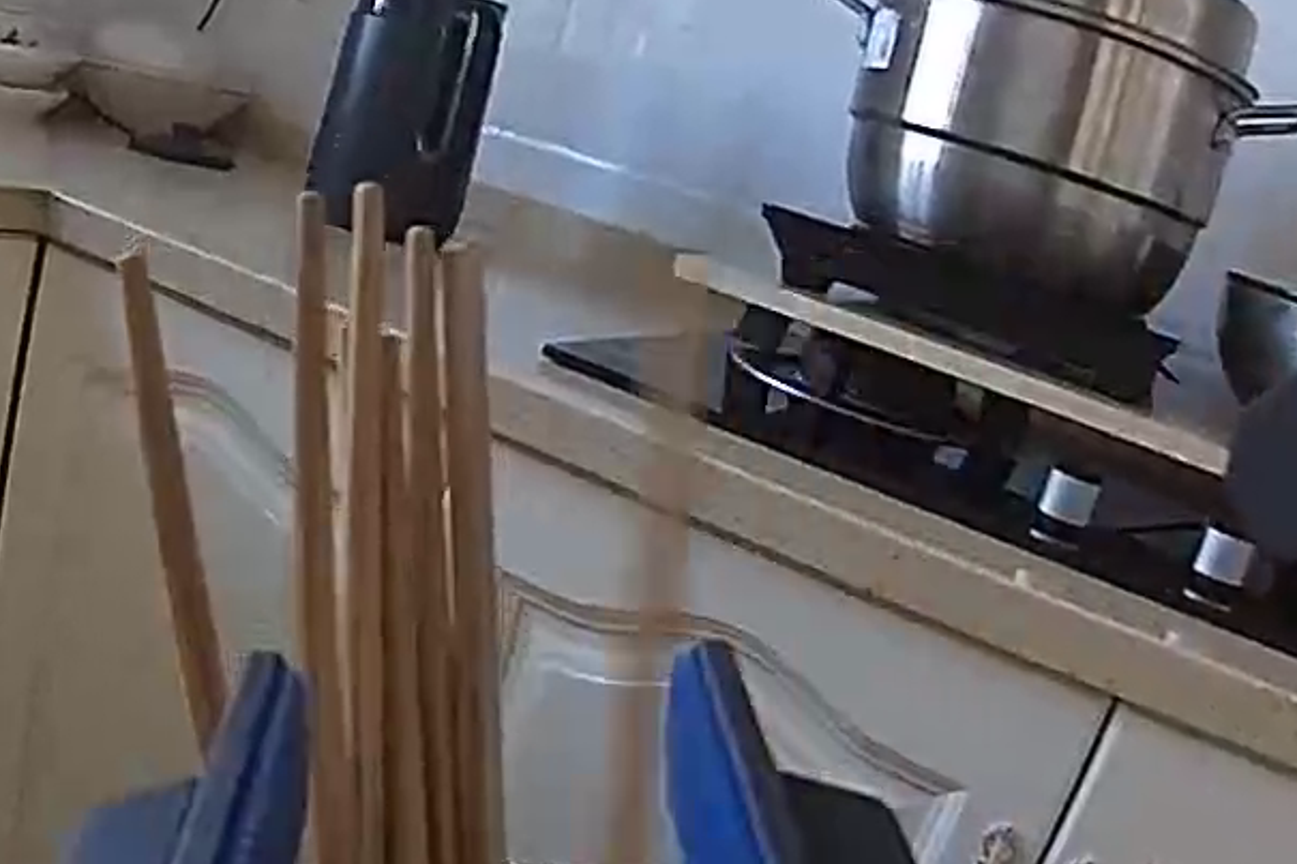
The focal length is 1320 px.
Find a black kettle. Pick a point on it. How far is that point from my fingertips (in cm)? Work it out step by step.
Where the fingertips would meet: pixel (472, 697), depth ~ 13.1 cm
Black kettle: pixel (414, 67), depth ~ 107.6 cm
Ahead = object depth - fingertip depth = 107.6 - 13.1 = 94.5 cm
Right of the fingertips ~ -5.0 cm
Down from the fingertips ~ -27.3 cm
Total distance = sqrt(ahead**2 + right**2 + down**2) = sqrt(94.5**2 + (-5.0)**2 + (-27.3)**2) = 98.5 cm
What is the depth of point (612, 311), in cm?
102.9
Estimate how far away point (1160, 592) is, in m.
0.623
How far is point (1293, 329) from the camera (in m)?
0.682
